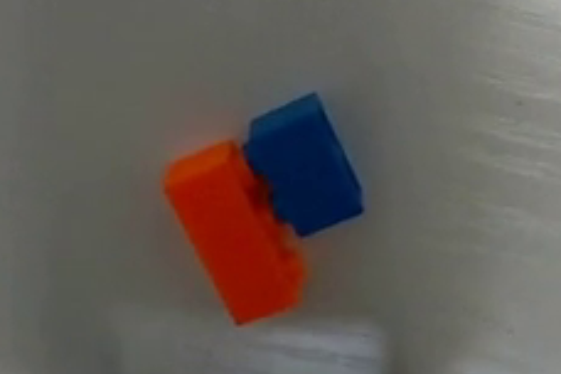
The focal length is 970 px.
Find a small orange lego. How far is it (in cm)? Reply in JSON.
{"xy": [244, 247], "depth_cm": 13.1}
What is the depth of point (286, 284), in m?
0.13
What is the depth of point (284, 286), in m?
0.13
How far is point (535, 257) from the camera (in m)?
0.14
